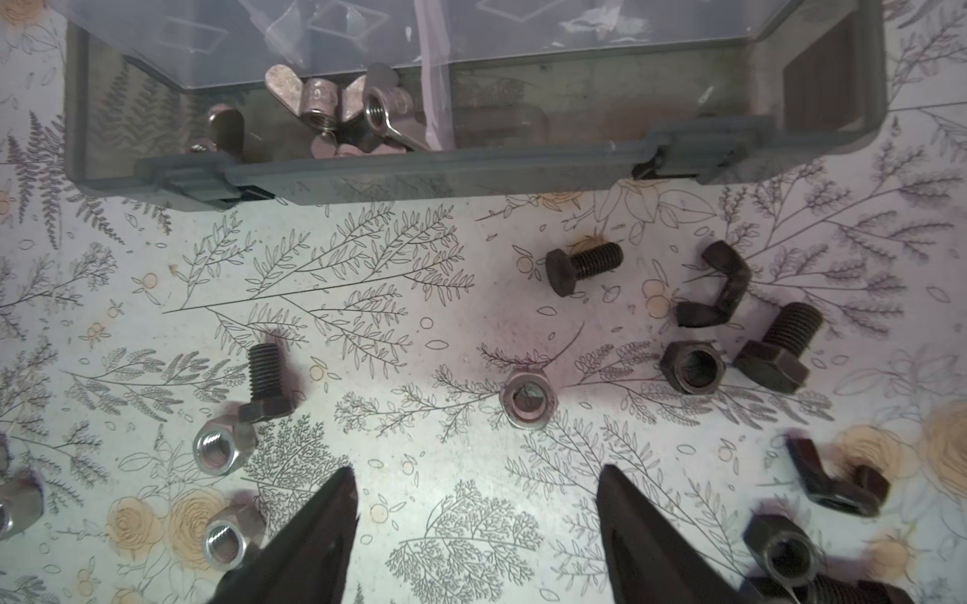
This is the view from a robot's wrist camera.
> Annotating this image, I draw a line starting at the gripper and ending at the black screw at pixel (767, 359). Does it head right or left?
right
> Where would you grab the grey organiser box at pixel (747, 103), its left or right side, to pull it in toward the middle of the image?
left
